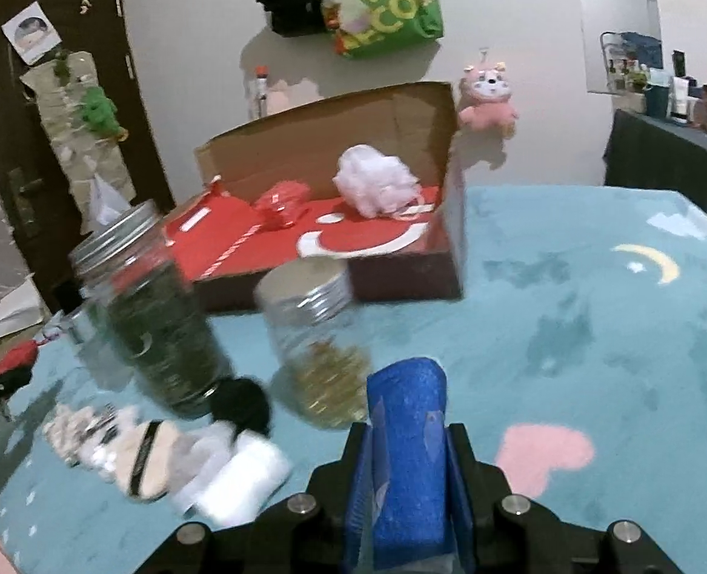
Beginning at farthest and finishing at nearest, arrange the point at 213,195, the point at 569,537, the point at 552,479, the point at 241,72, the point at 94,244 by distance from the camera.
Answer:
the point at 241,72
the point at 213,195
the point at 94,244
the point at 552,479
the point at 569,537

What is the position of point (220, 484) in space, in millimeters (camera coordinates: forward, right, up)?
(143, -63, -85)

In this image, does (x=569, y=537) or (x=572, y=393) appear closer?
(x=569, y=537)

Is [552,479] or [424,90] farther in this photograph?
[424,90]

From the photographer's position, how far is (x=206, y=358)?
21.2 centimetres

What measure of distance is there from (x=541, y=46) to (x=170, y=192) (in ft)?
5.366

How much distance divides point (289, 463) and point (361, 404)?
0.156ft

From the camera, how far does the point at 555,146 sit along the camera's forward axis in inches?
41.73

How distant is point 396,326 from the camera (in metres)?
0.242

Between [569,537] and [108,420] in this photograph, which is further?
[108,420]

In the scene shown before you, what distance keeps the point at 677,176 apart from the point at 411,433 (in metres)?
0.890

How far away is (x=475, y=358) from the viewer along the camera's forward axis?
19.8 centimetres

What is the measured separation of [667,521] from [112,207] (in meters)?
1.533

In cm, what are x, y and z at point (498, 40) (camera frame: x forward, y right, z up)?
(93.1, 41.6, 81.2)

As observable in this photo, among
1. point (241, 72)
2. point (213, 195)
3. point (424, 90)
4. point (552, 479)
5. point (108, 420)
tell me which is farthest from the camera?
point (241, 72)

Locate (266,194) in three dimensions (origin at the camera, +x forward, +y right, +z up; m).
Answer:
(0.432, -0.106, 0.113)

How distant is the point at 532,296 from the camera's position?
0.233m

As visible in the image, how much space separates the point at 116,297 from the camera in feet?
0.557

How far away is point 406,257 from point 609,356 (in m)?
0.137

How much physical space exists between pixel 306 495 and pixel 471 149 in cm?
127.7

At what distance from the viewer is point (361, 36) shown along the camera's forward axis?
0.932m

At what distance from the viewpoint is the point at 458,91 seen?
1.071 m

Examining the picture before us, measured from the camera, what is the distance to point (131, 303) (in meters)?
0.174
